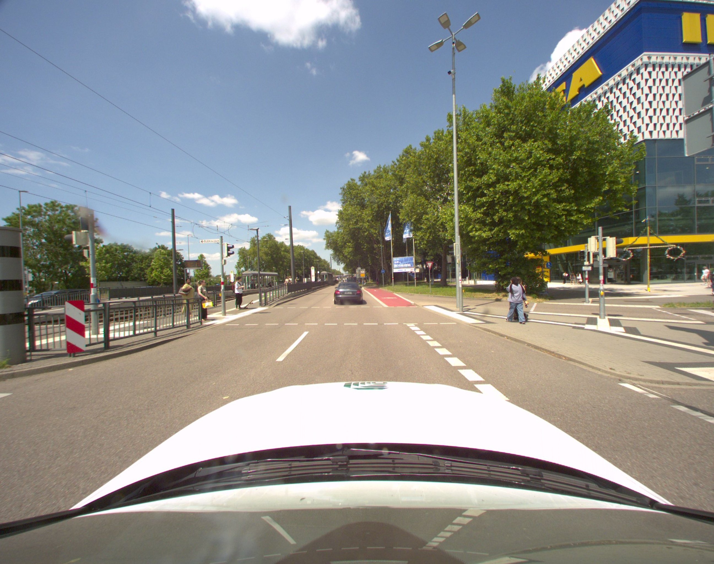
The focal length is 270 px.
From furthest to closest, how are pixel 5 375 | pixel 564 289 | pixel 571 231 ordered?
pixel 564 289 → pixel 571 231 → pixel 5 375

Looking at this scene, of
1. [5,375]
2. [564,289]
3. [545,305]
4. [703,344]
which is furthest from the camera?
[564,289]

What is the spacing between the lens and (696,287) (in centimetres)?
2415

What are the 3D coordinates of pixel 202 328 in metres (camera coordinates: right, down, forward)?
(-5.10, 1.53, 8.54)

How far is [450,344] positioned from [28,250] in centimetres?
6957

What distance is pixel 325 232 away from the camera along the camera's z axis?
6813 centimetres

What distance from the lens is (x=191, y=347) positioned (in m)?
6.13

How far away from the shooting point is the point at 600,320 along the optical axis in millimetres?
9745

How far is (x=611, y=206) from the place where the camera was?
61.8 ft

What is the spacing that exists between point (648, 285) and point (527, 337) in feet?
106

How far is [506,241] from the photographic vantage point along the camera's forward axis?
21.6 m

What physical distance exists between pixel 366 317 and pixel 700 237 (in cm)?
4016

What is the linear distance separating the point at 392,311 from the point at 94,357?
10.2 meters

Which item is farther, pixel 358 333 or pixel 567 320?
pixel 567 320

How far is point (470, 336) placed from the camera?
23.1 feet

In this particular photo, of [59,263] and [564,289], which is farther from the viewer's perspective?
[59,263]

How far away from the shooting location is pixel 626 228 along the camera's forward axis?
50377mm

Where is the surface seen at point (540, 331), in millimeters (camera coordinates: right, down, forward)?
(4869, 1373, 7276)

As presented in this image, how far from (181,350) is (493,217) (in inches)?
844

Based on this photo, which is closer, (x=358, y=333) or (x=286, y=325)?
(x=358, y=333)

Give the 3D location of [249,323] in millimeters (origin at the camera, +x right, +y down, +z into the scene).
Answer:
(-3989, 1526, 9471)

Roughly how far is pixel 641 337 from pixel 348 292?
12.2 metres

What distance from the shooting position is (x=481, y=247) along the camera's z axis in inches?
816
